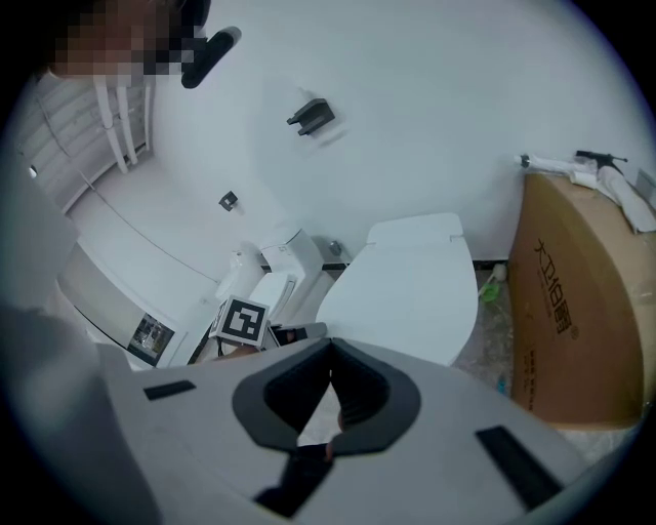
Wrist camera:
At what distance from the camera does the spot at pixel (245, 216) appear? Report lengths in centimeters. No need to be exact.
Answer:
140 centimeters
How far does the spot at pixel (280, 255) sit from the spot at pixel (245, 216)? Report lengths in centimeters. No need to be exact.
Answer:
77 centimeters
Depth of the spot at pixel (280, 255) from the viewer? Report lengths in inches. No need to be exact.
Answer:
40 inches
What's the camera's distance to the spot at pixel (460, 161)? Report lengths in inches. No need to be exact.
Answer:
17 inches
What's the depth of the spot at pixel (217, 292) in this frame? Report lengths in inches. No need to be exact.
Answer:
62 inches
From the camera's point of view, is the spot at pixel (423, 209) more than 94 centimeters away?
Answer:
No
